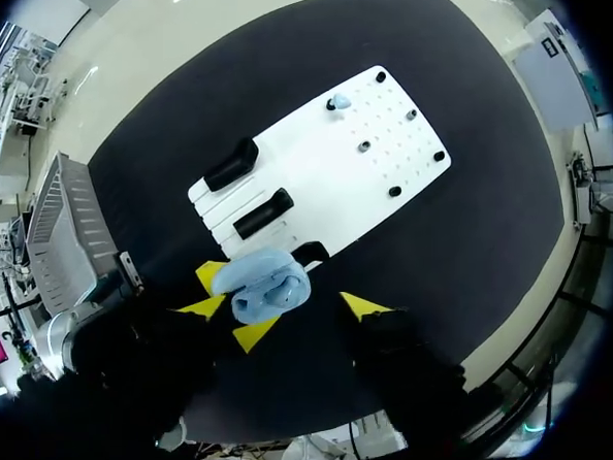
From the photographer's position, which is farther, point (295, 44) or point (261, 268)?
point (295, 44)

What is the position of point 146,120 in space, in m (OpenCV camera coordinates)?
(-0.235, -0.161, 0.227)

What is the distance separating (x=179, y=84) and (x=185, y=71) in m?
0.02

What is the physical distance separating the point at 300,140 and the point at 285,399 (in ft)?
1.23

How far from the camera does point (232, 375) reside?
266mm

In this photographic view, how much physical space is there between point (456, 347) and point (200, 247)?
1.382ft

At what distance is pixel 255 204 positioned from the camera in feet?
0.76

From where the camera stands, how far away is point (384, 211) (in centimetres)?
23.3

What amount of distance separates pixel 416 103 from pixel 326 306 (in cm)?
28.3

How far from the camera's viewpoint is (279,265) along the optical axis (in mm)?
114

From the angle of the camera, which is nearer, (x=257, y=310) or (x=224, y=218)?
(x=257, y=310)

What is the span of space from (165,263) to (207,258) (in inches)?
2.73

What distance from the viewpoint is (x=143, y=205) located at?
24.0cm

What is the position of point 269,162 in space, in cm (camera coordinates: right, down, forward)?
(-3.9, -7.3, 22.7)

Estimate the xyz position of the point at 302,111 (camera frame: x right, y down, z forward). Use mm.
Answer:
(-2, -133, 221)

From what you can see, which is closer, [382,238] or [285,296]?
[285,296]

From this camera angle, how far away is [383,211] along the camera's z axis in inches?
9.19

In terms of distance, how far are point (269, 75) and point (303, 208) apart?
0.578 ft

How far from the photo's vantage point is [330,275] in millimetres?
246

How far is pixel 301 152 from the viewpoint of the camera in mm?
226

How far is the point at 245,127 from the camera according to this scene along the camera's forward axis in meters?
0.23
